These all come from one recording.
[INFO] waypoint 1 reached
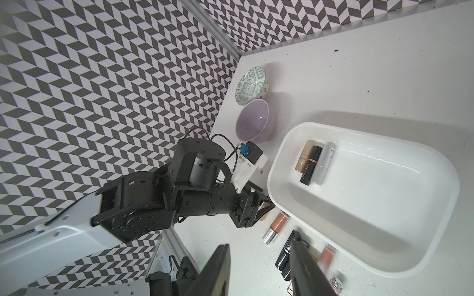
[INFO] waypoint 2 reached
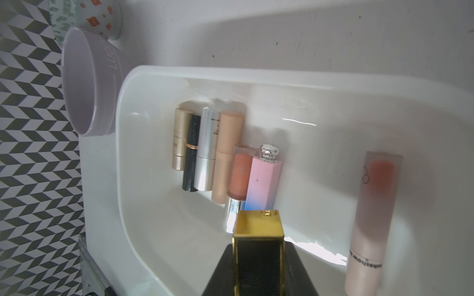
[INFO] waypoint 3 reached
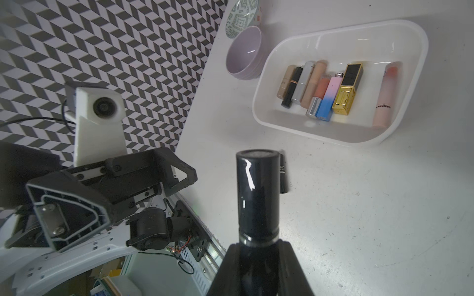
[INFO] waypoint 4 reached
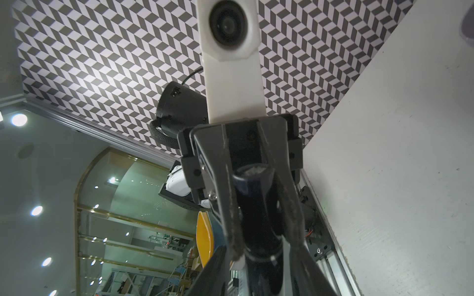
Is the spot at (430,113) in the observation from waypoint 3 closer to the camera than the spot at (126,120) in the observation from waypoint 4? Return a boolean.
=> true
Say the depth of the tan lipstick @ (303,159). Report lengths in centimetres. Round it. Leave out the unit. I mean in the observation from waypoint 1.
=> 35
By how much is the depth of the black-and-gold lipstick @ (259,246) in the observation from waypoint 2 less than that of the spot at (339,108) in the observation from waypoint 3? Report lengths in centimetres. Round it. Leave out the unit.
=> 20
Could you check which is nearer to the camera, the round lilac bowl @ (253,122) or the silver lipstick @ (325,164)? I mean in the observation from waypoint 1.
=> silver lipstick
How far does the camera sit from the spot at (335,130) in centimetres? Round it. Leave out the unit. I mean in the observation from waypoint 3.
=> 29
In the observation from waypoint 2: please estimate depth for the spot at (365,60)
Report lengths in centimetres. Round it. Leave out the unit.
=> 11
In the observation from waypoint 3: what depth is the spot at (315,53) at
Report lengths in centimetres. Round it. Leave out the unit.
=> 32
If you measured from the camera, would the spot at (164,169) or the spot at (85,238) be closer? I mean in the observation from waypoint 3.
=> spot at (85,238)
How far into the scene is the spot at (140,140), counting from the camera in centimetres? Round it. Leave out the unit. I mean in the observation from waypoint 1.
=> 56
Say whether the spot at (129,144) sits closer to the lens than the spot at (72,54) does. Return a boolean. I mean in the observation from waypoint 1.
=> false
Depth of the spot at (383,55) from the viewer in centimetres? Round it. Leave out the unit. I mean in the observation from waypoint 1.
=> 32
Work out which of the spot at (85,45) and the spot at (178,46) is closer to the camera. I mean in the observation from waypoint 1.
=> spot at (85,45)
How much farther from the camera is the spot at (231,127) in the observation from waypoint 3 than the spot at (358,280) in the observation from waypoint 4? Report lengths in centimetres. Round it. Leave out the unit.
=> 15
